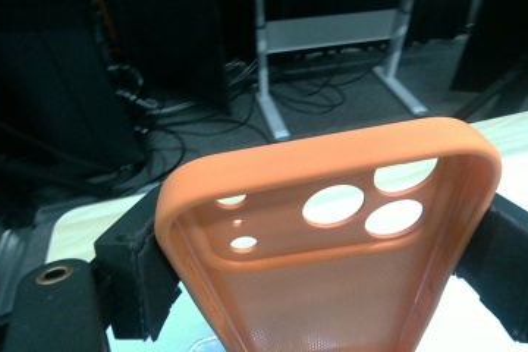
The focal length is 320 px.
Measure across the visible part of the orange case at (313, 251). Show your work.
True size ≈ 7.2 cm
Opposite edges: (179, 275), (477, 224)
Size in the image = √((477 - 179)² + (275 - 224)²) = 302 px
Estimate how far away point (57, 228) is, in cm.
35.3
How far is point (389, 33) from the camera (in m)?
1.653
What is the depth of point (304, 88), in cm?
178.2
